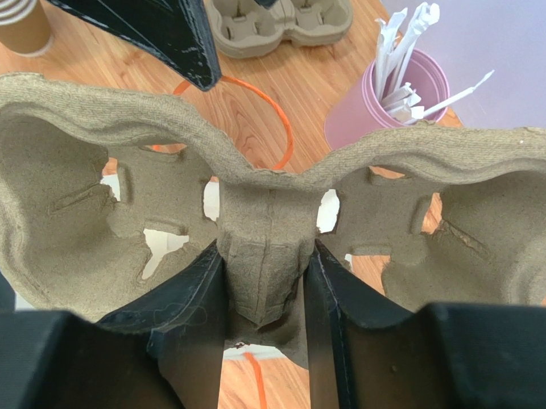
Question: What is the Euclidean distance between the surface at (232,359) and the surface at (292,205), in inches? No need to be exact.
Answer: around 17 inches

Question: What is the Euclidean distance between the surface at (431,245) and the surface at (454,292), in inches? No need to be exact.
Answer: around 1 inch

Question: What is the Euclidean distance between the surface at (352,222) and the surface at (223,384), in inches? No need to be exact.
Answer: around 16 inches

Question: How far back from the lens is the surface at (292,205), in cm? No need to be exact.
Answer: around 11 centimeters

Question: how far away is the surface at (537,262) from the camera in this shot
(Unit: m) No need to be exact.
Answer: around 0.13 meters

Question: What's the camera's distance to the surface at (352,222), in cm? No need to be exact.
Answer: around 16 centimeters

